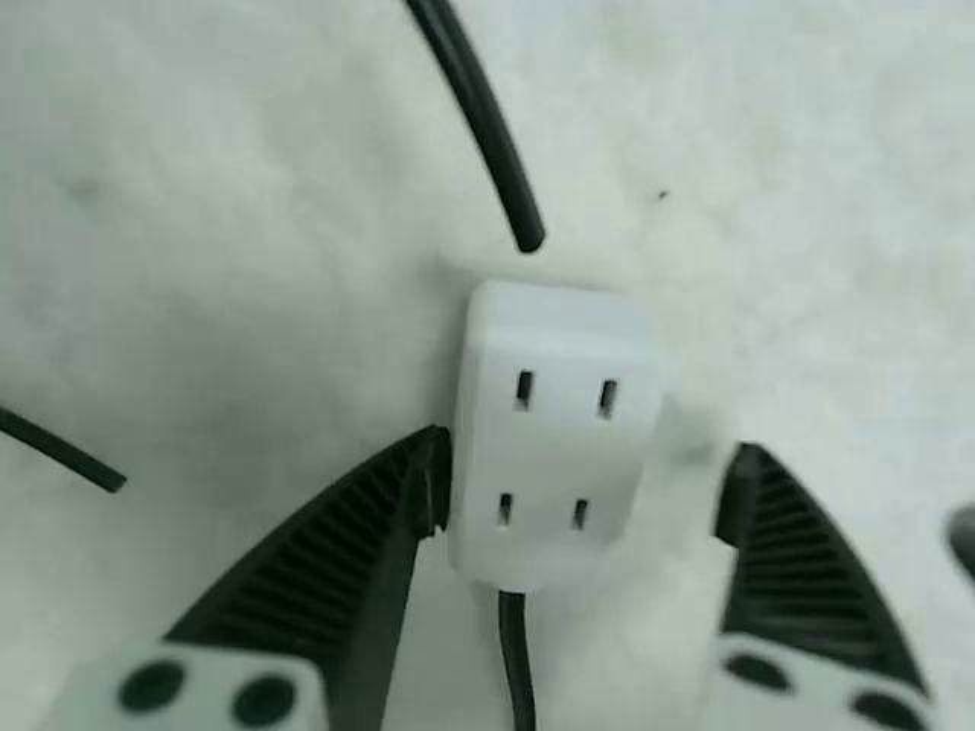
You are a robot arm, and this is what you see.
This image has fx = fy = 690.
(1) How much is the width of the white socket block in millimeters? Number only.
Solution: 36
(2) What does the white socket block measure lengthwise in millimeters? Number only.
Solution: 62
